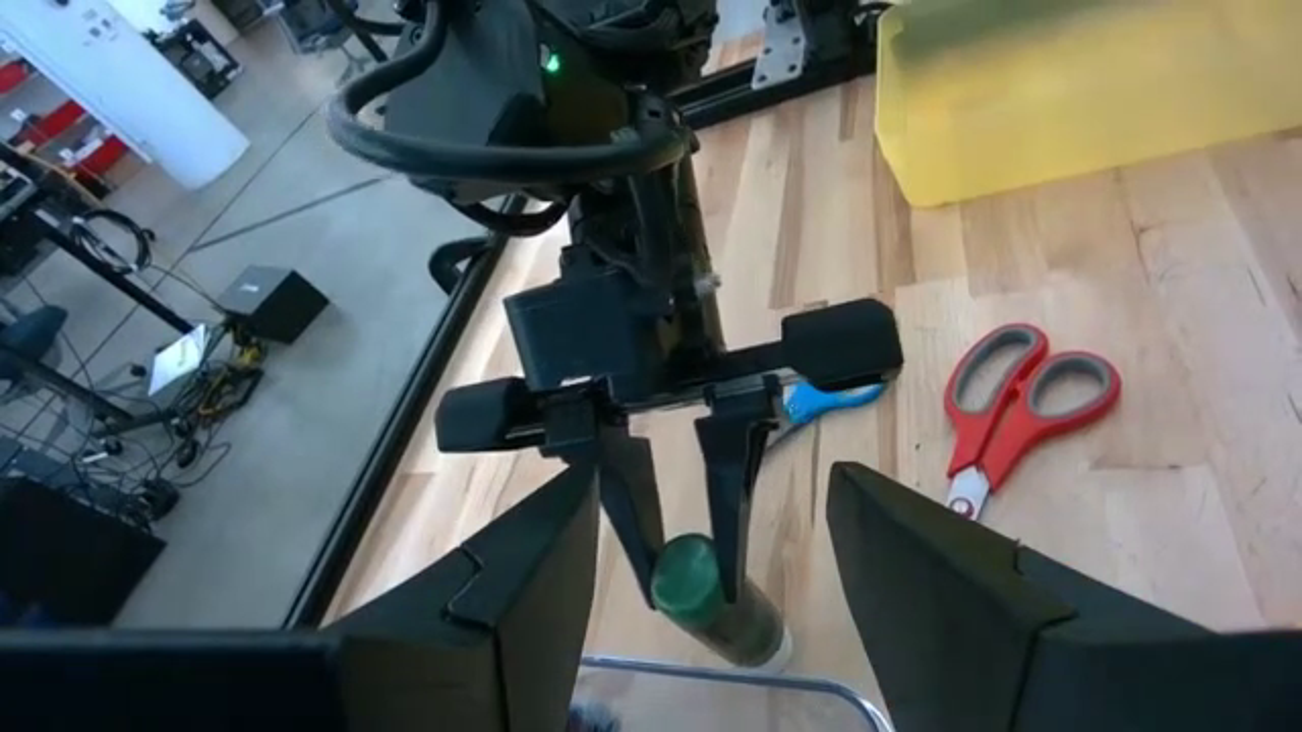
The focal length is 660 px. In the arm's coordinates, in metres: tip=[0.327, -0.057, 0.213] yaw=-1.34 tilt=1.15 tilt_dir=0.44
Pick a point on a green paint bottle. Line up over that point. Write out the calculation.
Green paint bottle: at (743, 631)
Going straight down, the gripper lands: below the picture
Error right in the picture ≈ -0.053 m
Error up in the picture ≈ 0.047 m
Picture right, in the arm's axes = (cos(yaw), sin(yaw)) = (cos(-1.34), sin(-1.34)) = (0.229, -0.973)
Picture up, in the arm's axes = (-sin(yaw), cos(yaw)) = (0.973, 0.229)
Move = error right × picture right + error up × picture up = -0.053 × (0.229, -0.973) + 0.047 × (0.973, 0.229) = (0.034, 0.062) m
Target = tip + move = (0.327, -0.057) + (0.034, 0.062) = (0.361, 0.005) m
Distance to move = √(0.034² + 0.062²) = 0.071 m
Lined up before the move (within 0.02 m)? 0.071 ≥ 0.02, so no
